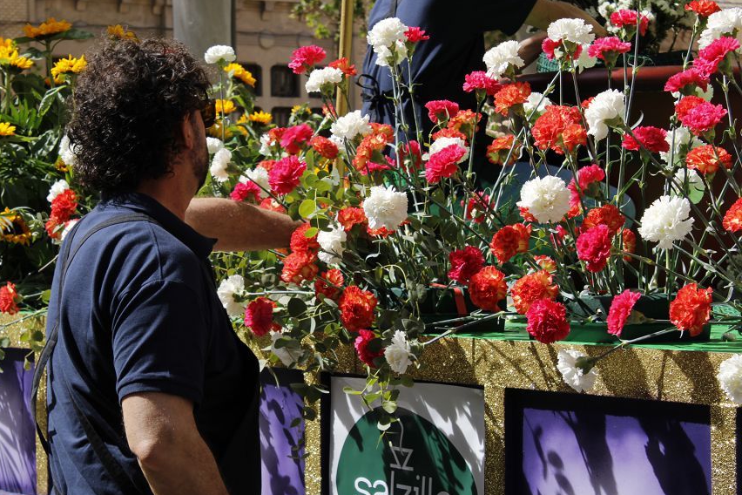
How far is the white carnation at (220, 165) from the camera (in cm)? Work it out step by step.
Edges: (224, 147), (219, 181)
True size ≈ 8.5 cm
Size in the image = sqrt((224 - 219)^2 + (181 - 147)^2) = 34 px
Focal length ≈ 1190 px
Depth = focal length * true size / size in the image = 1190 * 8.5 / 34 = 297.5 cm
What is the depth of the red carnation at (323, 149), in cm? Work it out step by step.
Edges: (313, 137), (337, 157)
True size ≈ 7.2 cm
Size in the image = sqrt((337 - 313)^2 + (157 - 137)^2) = 31 px
Depth = focal length * true size / size in the image = 1190 * 7.2 / 31 = 276.4 cm
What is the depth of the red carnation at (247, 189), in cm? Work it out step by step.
Edges: (229, 194), (260, 194)
True size ≈ 7.5 cm
Size in the image = 260 - 229 = 31 px
Depth = focal length * true size / size in the image = 1190 * 7.5 / 31 = 287.9 cm
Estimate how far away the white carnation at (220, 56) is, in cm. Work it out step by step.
Edges: (203, 55), (235, 54)
True size ≈ 9.6 cm
Size in the image = sqrt((235 - 203)^2 + (55 - 54)^2) = 32 px
Depth = focal length * true size / size in the image = 1190 * 9.6 / 32 = 357.0 cm
